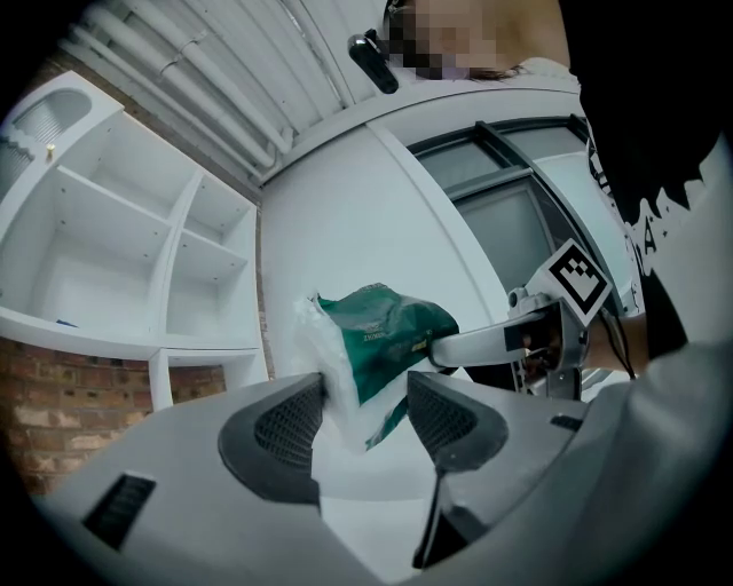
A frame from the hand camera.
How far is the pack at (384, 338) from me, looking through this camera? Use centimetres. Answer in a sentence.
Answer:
The range from the camera to the pack at (384, 338) is 9.5 centimetres.
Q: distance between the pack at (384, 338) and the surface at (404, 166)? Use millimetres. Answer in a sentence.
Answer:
Going straight from the pack at (384, 338) to the surface at (404, 166) covers 1059 millimetres.
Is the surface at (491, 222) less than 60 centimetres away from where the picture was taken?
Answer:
nope
